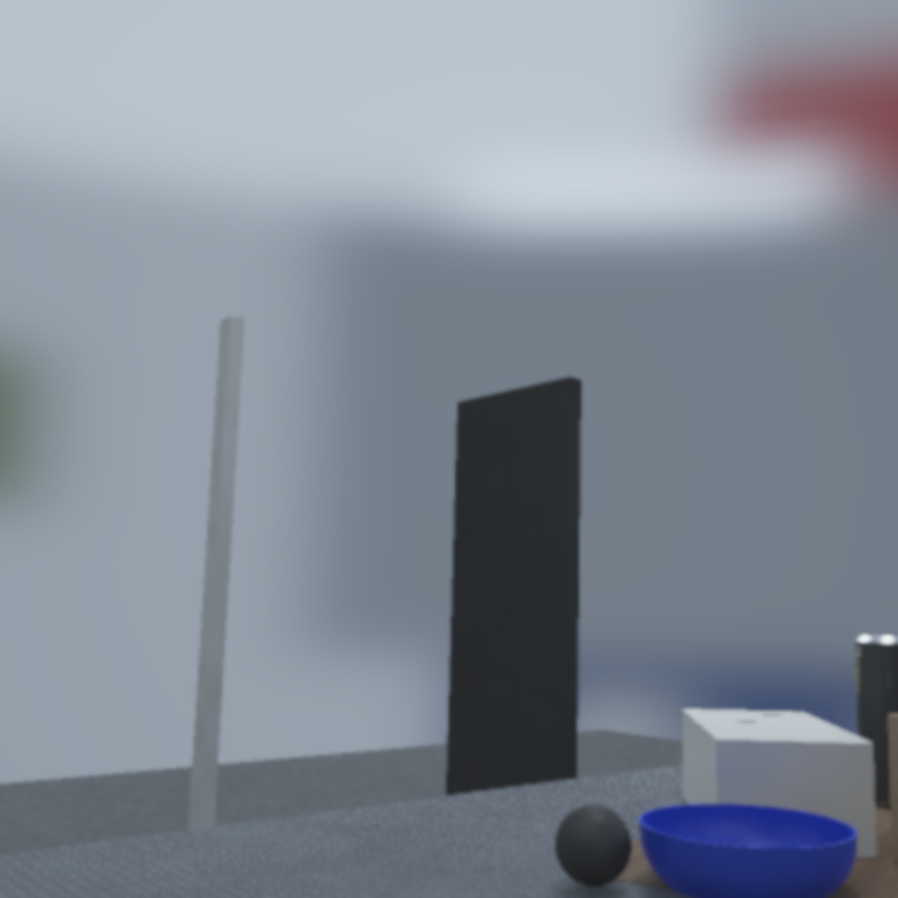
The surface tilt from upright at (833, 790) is 0 degrees.
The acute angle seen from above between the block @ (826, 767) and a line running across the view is 83 degrees.
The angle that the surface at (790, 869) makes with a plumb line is 10 degrees.
